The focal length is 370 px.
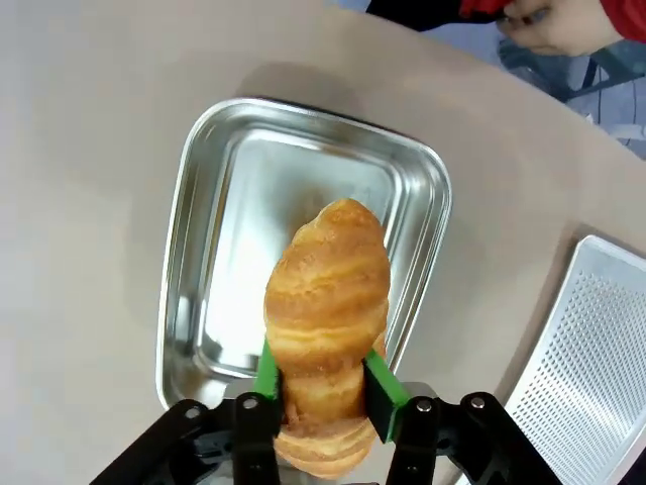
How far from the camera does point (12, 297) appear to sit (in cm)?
21.9

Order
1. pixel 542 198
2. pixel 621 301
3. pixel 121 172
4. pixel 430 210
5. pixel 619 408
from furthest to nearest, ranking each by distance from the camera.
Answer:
pixel 619 408, pixel 621 301, pixel 542 198, pixel 121 172, pixel 430 210

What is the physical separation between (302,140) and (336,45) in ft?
0.20

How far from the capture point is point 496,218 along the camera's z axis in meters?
0.23

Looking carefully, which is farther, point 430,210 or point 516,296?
point 516,296

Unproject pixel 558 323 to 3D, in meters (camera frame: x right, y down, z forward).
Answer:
(0.193, 0.061, 0.254)

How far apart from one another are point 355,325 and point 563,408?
312 millimetres

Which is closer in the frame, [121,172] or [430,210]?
[430,210]

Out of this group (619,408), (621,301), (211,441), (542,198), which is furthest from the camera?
(619,408)

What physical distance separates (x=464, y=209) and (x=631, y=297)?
0.21m

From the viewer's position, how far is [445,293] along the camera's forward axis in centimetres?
23.9

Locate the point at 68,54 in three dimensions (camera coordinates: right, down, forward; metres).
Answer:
(-0.170, -0.130, 0.175)

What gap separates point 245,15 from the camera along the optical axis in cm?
18.2

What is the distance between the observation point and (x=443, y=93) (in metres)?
0.20

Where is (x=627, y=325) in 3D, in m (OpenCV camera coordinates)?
(0.298, 0.075, 0.265)

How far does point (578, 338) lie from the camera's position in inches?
10.30

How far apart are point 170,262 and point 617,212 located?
1.068 ft

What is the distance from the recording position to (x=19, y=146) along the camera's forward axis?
189mm

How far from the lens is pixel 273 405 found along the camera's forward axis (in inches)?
3.78

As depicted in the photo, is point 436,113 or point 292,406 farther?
point 436,113

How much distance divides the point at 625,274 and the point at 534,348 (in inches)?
4.52

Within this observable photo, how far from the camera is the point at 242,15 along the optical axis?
0.18 metres

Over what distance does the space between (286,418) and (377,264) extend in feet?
0.21
